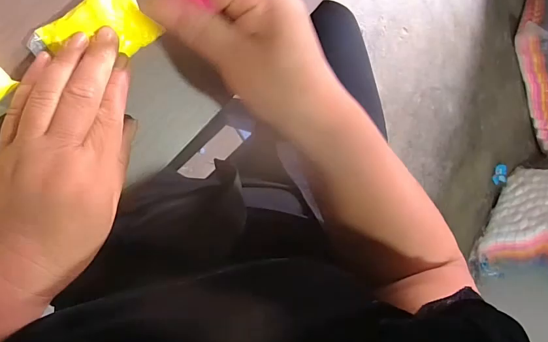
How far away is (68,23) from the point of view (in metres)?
0.207

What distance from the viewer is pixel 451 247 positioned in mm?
320

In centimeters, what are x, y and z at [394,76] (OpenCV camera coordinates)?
(40.0, -28.7, 122.5)

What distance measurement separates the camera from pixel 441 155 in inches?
57.18

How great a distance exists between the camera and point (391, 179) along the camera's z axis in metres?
0.280

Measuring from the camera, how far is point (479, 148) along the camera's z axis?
1637mm

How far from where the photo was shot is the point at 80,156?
0.188 meters

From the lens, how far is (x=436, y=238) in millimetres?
308

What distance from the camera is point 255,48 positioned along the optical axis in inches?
8.30

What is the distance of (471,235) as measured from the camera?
1.706 m
